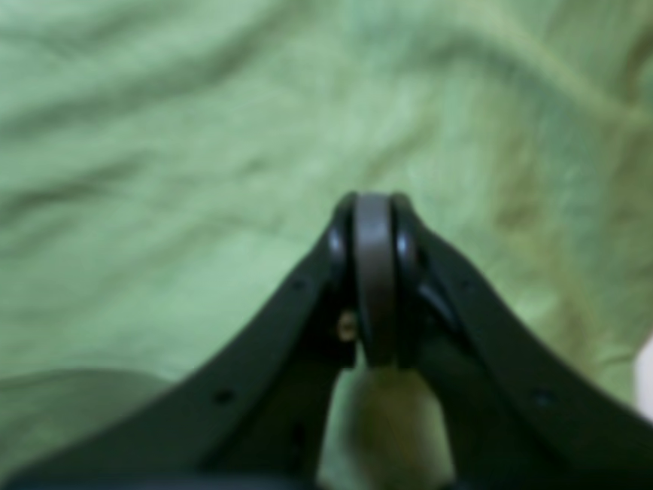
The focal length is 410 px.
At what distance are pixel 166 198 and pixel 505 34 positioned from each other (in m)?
0.126

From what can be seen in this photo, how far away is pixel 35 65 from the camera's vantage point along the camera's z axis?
0.153 m

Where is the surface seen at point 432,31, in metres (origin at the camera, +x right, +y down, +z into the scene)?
(0.035, -0.070, 0.134)

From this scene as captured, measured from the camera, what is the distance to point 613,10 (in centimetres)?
12.6

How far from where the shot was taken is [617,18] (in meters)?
0.126

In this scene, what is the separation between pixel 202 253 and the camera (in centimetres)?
14.9

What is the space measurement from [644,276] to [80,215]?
192mm

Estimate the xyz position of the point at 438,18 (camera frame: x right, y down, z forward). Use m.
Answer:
(0.037, -0.074, 0.133)

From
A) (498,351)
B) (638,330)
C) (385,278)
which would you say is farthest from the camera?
(638,330)

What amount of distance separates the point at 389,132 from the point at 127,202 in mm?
92

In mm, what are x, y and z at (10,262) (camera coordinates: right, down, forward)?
(-106, 6, 157)

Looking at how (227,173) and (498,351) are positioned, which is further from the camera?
(227,173)

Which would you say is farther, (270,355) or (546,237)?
(546,237)

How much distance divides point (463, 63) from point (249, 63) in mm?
72

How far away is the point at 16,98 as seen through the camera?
0.153 meters

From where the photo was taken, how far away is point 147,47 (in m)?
0.148

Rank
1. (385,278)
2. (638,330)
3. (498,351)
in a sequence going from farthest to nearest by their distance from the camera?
(638,330) > (385,278) > (498,351)

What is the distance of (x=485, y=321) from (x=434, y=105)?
0.090m

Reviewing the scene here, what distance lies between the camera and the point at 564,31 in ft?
0.426

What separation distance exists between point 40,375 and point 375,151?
0.137m

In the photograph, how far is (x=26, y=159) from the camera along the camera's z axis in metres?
0.154

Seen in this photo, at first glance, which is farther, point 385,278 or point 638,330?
point 638,330

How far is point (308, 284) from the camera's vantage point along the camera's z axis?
8.5cm
